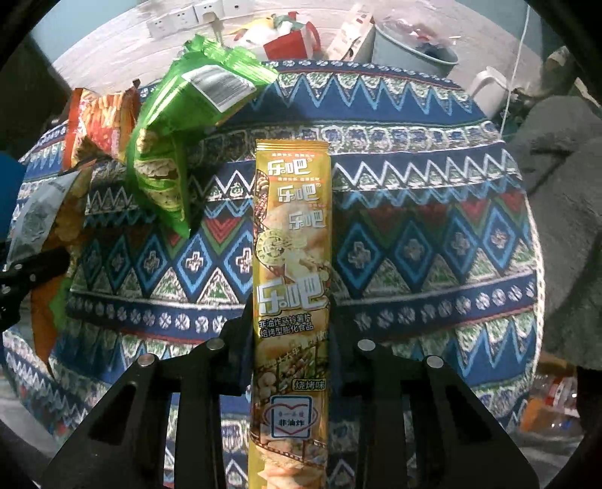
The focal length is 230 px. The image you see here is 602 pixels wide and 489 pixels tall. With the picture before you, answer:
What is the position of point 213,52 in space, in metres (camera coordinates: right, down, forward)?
(-0.045, -0.111, 0.095)

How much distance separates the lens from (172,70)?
0.307ft

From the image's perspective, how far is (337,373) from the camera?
2.79 inches

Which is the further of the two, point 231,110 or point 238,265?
point 238,265

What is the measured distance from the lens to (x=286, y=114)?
0.157m

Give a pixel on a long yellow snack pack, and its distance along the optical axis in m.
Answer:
(292, 233), 0.101 m

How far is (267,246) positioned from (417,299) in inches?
3.86

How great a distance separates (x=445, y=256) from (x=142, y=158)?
192 mm

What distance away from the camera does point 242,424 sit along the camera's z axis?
11.4 centimetres

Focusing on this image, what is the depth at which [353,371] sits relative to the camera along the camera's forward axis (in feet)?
0.222

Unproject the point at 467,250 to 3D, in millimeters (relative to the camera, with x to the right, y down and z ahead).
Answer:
(119, 5, 124)

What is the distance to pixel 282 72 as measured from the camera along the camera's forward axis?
0.505 feet

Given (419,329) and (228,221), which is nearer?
(419,329)

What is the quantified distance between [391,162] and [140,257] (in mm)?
198

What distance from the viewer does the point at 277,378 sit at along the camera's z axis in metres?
0.085

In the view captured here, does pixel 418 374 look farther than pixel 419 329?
No

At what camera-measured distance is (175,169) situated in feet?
0.395

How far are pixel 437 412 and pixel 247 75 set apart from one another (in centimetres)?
16.0
